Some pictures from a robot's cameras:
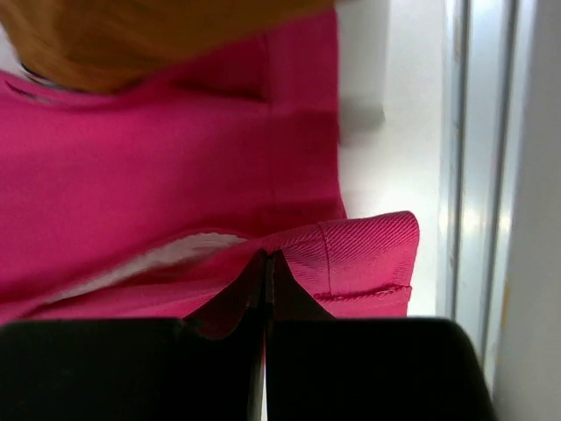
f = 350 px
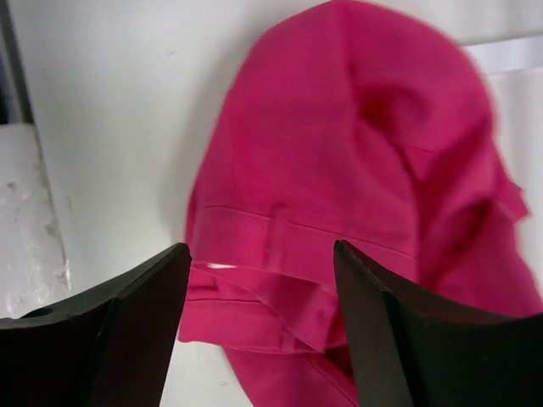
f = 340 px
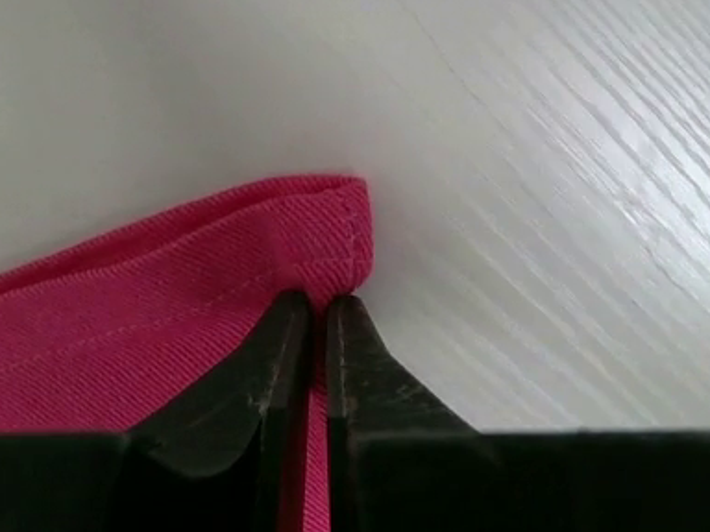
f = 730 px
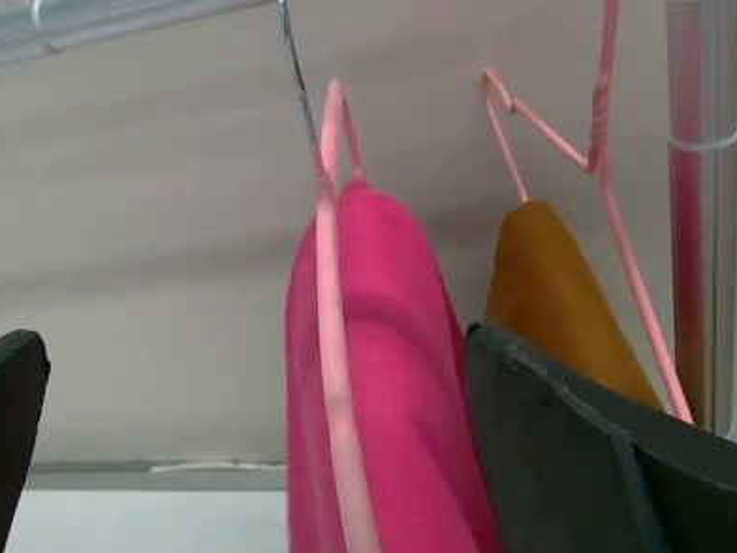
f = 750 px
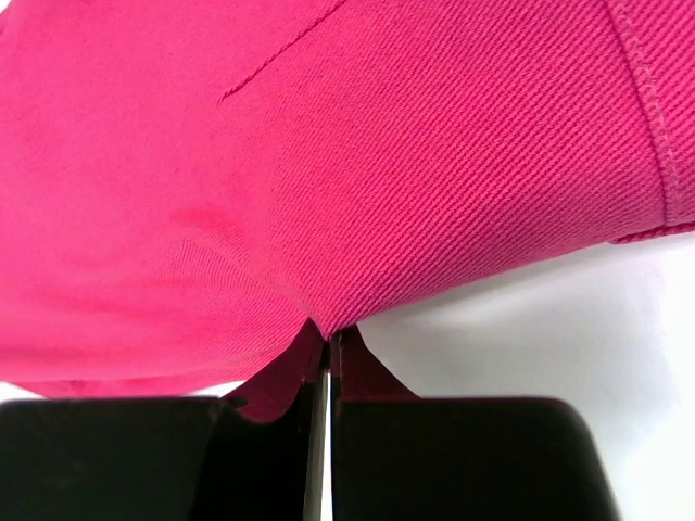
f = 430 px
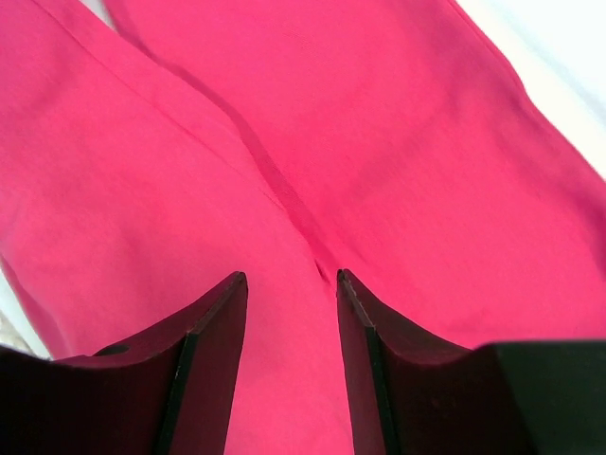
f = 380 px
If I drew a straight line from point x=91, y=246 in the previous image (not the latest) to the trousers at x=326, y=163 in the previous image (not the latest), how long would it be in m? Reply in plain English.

Around 0.145 metres.

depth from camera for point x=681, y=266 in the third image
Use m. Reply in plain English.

About 0.143 metres from the camera.

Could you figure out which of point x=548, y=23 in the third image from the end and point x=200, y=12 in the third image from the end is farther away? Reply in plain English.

The more distant is point x=548, y=23 in the third image from the end.

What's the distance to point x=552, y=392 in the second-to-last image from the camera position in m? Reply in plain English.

I'd say 0.141 metres.

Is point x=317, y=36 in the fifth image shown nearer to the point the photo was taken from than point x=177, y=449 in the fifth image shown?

no

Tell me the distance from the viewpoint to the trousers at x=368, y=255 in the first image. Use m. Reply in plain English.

0.160 metres, roughly.

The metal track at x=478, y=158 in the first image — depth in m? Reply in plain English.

Close to 0.241 metres.

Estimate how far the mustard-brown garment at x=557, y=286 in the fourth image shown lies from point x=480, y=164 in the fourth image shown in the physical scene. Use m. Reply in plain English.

That's roughly 0.141 metres.

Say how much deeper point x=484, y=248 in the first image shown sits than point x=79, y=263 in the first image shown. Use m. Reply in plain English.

The gap is 0.038 metres.

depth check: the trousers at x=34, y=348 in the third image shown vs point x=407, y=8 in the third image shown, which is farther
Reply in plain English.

It's the trousers at x=34, y=348 in the third image shown.

